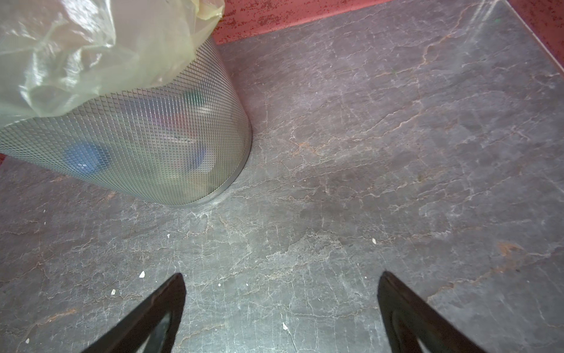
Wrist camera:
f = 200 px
Q: How far should I advance the hand so its fingertips are level with the bin seen at [159, 143] in m?
A: 0.134 meters.
Q: In this wrist-cam shot, is the bin seen at [159, 143] right of the fingers? True or false?
A: False.
Q: What's the vertical misalignment between the gripper heading and the bin seen at [159, 143], seen in the wrist cam in m?
A: Up 0.019 meters.
